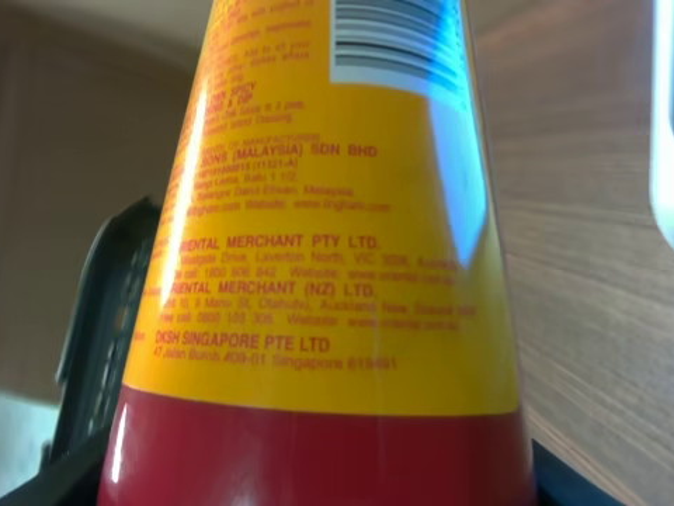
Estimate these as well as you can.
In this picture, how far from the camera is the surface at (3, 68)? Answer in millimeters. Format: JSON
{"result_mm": 810}

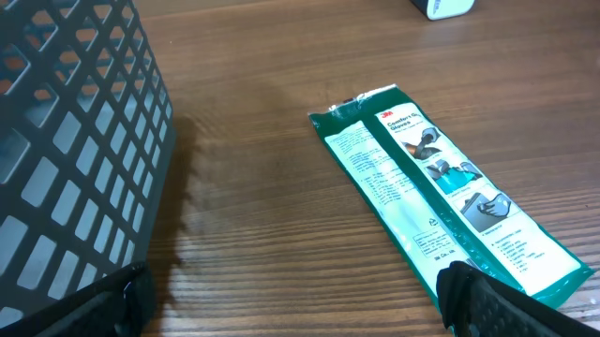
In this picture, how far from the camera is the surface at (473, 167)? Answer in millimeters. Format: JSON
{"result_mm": 326}

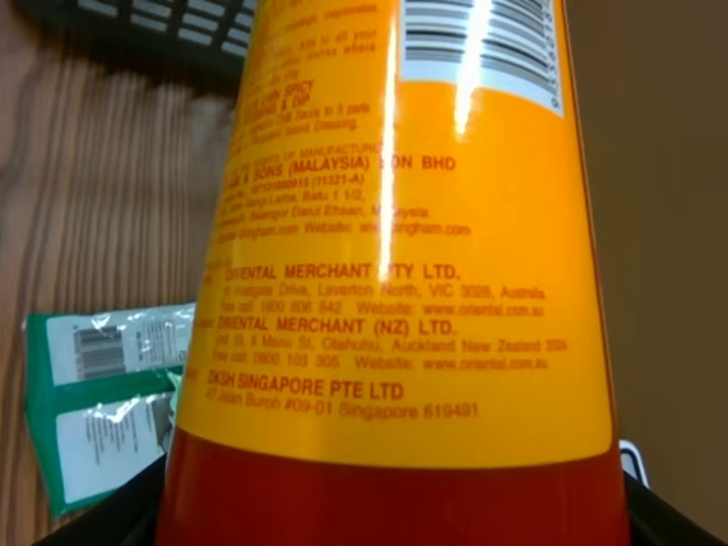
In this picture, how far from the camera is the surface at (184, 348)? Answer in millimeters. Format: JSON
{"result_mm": 402}

